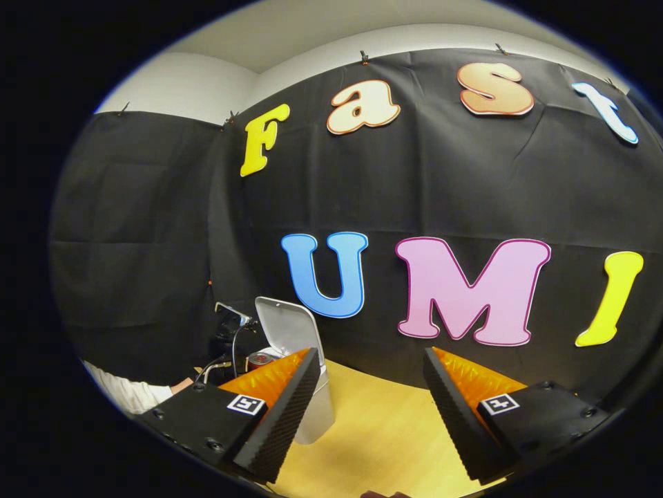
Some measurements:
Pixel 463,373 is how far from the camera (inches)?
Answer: Approximately 3.4 inches
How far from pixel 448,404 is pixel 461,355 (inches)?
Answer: Approximately 19.4 inches
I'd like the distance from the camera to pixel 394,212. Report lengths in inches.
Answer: Approximately 18.1 inches
